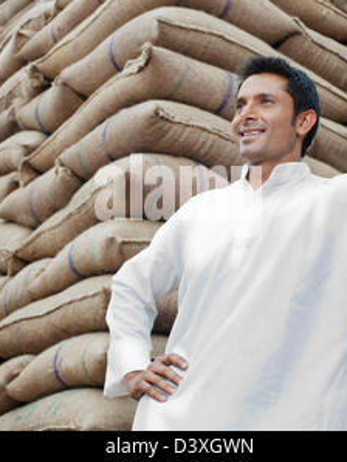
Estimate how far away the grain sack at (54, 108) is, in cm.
292.2
